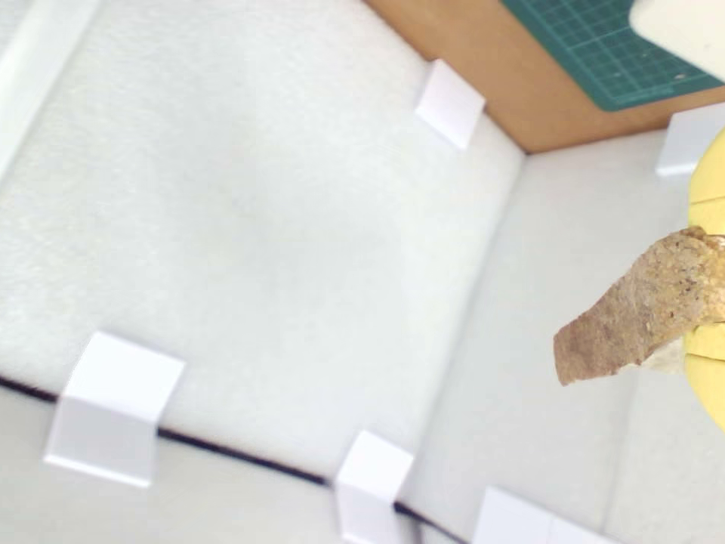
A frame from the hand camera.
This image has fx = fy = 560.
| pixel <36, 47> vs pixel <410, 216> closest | pixel <36, 47> |
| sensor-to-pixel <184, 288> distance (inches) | 19 |
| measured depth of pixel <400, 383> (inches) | 24 |
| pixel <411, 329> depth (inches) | 24 |
